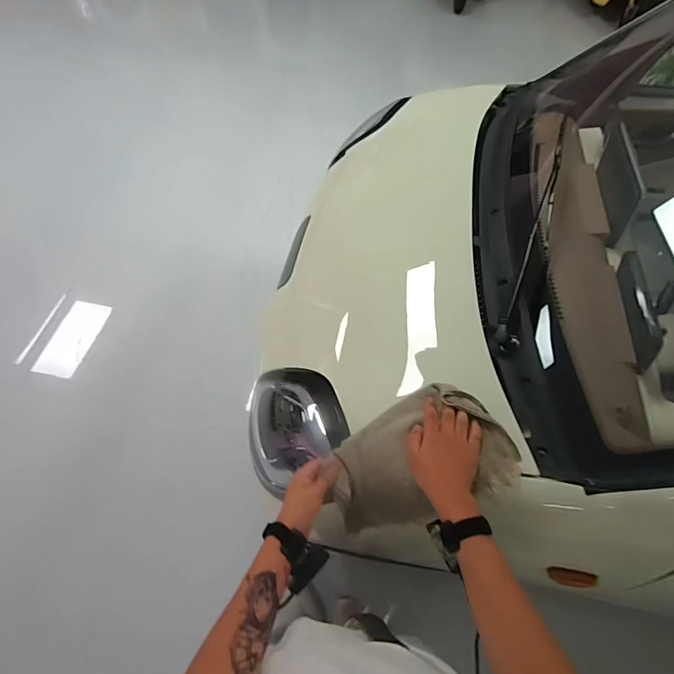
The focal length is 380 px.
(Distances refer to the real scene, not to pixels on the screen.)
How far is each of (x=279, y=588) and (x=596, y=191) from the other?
3.465 feet

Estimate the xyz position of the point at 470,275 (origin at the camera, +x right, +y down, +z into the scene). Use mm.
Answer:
(271, -124, 773)

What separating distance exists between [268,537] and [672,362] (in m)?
0.878

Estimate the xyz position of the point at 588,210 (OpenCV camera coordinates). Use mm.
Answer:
(585, -293, 887)

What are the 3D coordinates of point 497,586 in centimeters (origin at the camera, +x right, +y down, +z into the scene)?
(18.9, 29.3, 44.7)

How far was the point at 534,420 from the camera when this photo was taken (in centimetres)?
64.5

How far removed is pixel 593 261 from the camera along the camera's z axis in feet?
2.652

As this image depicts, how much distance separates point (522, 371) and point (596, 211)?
47.6 centimetres

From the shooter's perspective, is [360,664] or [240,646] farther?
[240,646]

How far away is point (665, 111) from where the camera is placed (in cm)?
126.1

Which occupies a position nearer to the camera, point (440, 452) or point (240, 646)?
point (240, 646)

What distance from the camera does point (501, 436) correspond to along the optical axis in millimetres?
589

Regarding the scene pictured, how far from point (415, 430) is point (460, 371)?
14.0cm

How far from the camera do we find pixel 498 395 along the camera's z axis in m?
0.632

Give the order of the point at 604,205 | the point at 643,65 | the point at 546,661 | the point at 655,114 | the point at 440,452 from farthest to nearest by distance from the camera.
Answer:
the point at 655,114 > the point at 643,65 > the point at 604,205 > the point at 440,452 > the point at 546,661

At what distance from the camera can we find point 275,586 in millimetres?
494

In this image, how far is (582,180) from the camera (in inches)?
37.92

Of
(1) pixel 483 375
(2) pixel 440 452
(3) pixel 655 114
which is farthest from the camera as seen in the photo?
(3) pixel 655 114

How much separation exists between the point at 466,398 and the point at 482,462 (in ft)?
0.329

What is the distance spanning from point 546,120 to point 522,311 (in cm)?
68.7

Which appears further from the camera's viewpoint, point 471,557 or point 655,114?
point 655,114

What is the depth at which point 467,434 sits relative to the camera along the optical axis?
59.5cm

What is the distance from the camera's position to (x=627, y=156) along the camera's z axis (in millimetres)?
826
